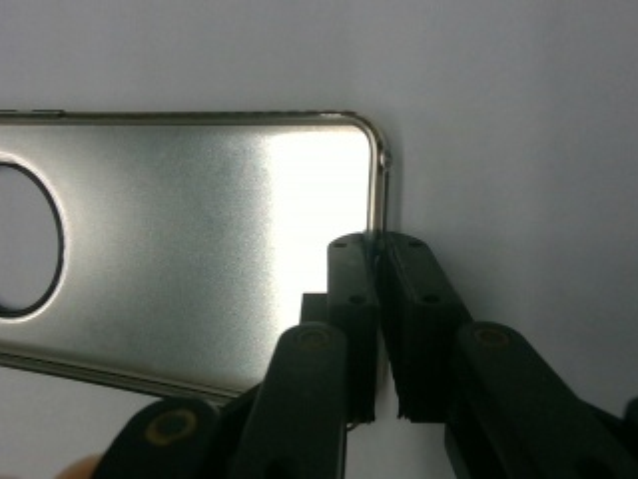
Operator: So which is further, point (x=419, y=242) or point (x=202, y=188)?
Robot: Of point (x=419, y=242) and point (x=202, y=188), the one with the larger depth is point (x=202, y=188).
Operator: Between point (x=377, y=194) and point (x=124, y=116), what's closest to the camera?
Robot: For point (x=377, y=194) versus point (x=124, y=116), closer to the camera is point (x=377, y=194).
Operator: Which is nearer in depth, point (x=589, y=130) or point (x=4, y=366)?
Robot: Between point (x=589, y=130) and point (x=4, y=366), the one more in the foreground is point (x=589, y=130).
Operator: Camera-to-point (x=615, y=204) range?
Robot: From where the picture was taken, point (x=615, y=204) is about 9.1 centimeters away.
